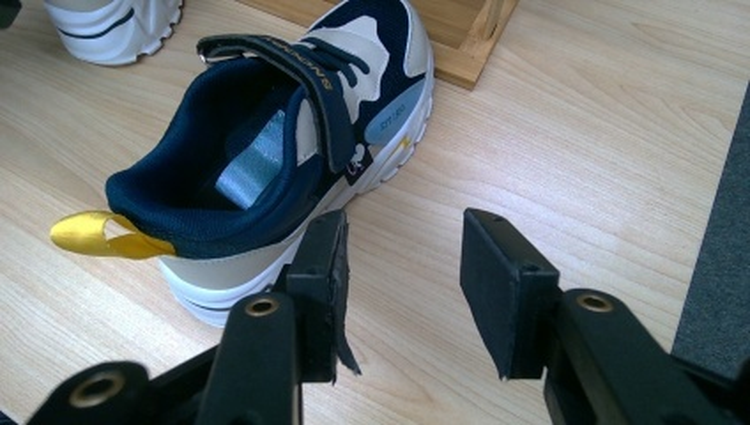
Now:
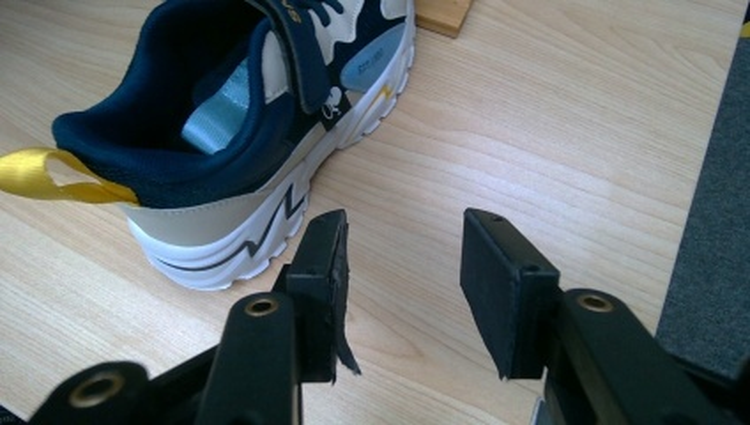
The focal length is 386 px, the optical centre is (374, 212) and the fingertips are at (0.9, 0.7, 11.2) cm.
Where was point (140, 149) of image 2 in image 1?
[182, 209]
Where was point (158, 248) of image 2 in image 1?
[187, 290]
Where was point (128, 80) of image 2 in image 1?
[169, 136]
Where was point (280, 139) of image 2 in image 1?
[307, 195]
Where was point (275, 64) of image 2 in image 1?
[307, 129]
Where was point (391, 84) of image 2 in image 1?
[410, 135]
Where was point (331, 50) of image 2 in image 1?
[357, 109]
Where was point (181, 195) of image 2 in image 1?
[215, 249]
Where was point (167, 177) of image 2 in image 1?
[205, 237]
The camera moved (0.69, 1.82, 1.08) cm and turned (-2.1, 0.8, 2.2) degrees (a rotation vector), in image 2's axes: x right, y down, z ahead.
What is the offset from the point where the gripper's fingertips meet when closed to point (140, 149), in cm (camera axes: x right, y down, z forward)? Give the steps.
In image 1: (182, 209)
Lens distortion: small
Without the rotation = (182, 209) rotated by (2.1, -0.8, -2.2) degrees = (175, 202)
Parallax in y = 202 - 149 = 53 px
Pixels from centre = 202 - 212 = -10 px
Depth = (focal length * move down - pixels from centre * move ahead) / parallax = (386 * 1.82 - (-10) * 1.08) / 53 = (702.52 - (-10.8)) / 53 = 713.32 / 53 = 13.5 cm
Right of the camera = (x - centre x) * depth / focal length = (140 - 374) * 13.5 / 386 = -8.2 cm
Down from the camera = (y - centre y) * depth / focal length = (149 - 212) * 13.5 / 386 = -2.2 cm
From the fingertips = (right, down, depth) - fingertips = (-8.2, -2.2, 13.5) - (0.9, 0.7, 11.2) = (-9.1, -2.9, 2.3) cm
Would the fingertips close on that exact spot? no
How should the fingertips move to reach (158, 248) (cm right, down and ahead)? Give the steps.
In image 1: (187, 290)
Lens distortion: small
Without the rotation = (187, 290) rotated by (2.1, -0.8, -2.2) degrees = (185, 283)
Parallax in y = 283 - 248 = 35 px
Pixels from centre = 283 - 212 = 71 px
Depth = (focal length * move down - pixels from centre * move ahead) / parallax = (386 * 1.82 - 71 * 1.08) / 35 = (702.52 - 76.68) / 35 = 625.84 / 35 = 17.9 cm
Right of the camera = (x - centre x) * depth / focal length = (158 - 374) * 17.9 / 386 = -10.0 cm
Down from the camera = (y - centre y) * depth / focal length = (248 - 212) * 17.9 / 386 = 1.7 cm
From the fingertips = (right, down, depth) - fingertips = (-10.0, 1.7, 17.9) - (0.9, 0.7, 11.2) = (-10.9, 1.0, 6.7) cm
Would the fingertips close on that exact spot? no
